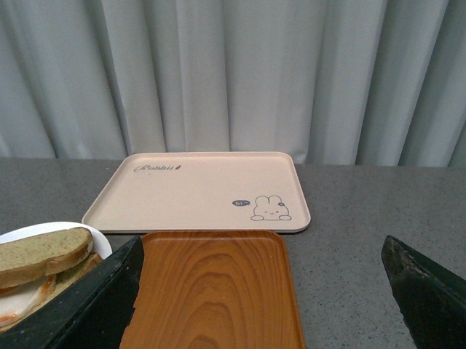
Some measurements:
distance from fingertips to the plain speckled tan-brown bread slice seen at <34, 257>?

32.6 centimeters.

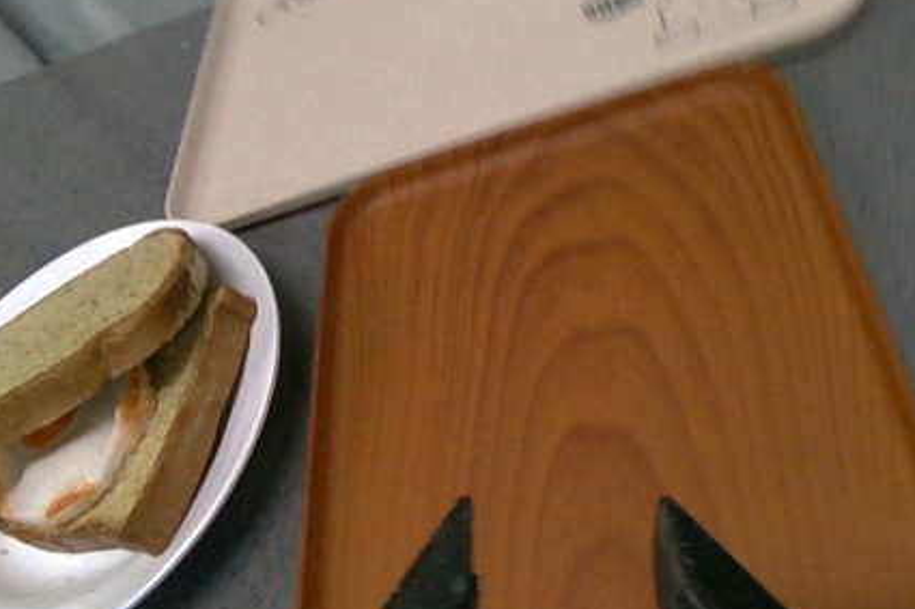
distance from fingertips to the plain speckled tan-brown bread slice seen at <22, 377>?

29.1 centimeters.

